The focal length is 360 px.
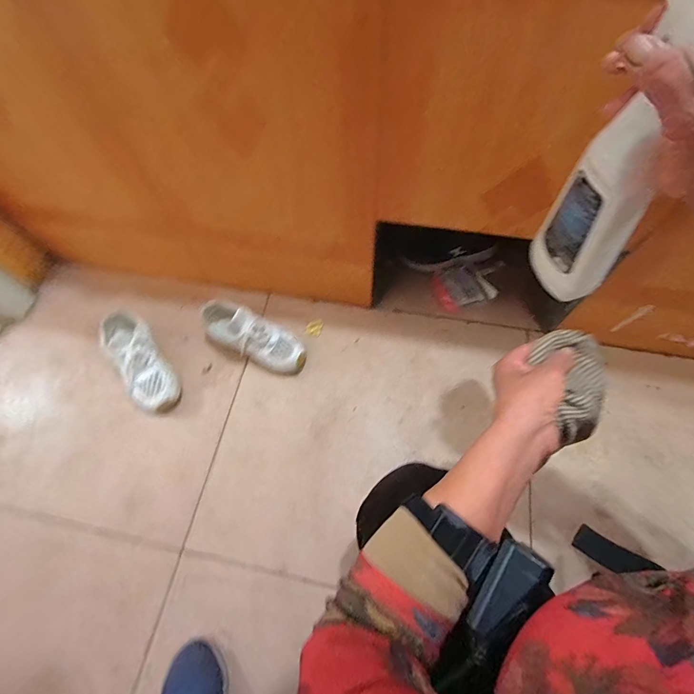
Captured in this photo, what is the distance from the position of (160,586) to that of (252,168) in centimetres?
71.8

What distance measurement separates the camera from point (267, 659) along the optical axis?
0.564 metres

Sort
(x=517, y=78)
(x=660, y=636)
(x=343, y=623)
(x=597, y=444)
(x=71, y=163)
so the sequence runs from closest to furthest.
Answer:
1. (x=660, y=636)
2. (x=343, y=623)
3. (x=517, y=78)
4. (x=71, y=163)
5. (x=597, y=444)

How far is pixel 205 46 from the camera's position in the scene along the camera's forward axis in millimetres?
413

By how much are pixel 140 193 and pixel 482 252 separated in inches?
28.51

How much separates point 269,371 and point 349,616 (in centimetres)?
56.8

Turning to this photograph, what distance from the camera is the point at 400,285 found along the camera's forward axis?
858 mm

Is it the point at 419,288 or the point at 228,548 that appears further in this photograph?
the point at 419,288

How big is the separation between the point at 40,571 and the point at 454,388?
0.843m

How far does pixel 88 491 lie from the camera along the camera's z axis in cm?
67.1

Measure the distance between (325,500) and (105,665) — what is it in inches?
16.62

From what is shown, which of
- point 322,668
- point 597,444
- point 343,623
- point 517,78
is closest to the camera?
point 322,668

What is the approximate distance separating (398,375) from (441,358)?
11.1 cm

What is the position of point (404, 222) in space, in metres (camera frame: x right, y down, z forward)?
(0.096, -0.206, 0.591)

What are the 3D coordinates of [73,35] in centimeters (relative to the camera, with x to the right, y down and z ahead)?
(-33.0, -37.5, 42.9)

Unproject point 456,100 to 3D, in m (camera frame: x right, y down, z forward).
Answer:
(0.126, -0.284, 0.410)

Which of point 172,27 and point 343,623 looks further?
point 172,27

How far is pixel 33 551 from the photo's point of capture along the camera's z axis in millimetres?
646

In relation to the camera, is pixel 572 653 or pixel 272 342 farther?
pixel 272 342

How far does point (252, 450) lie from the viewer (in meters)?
0.698

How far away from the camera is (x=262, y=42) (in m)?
0.393

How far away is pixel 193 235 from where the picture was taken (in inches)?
28.69

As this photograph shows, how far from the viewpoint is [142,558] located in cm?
63.1
